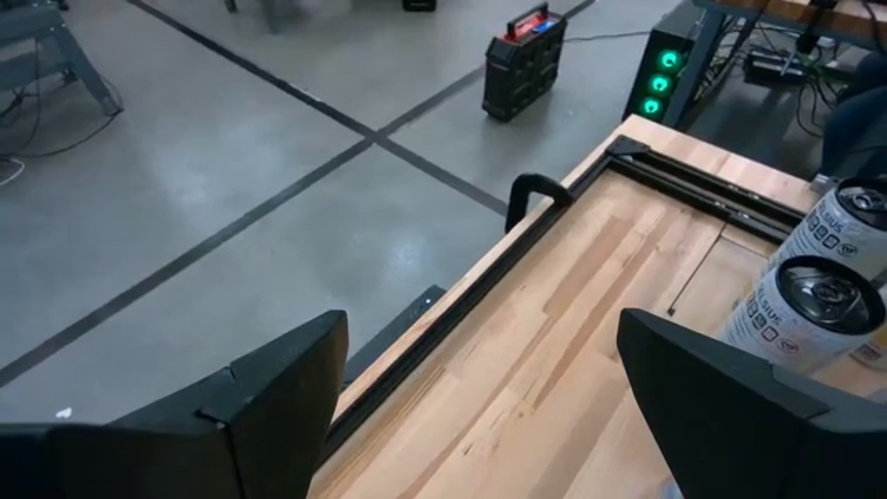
Along the gripper's forward direction, how far do the fingertips have left to the can at x=808, y=316 (millimetres)? Return JSON. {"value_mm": 120}
left or right for the can at x=808, y=316
Return JSON. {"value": "right"}
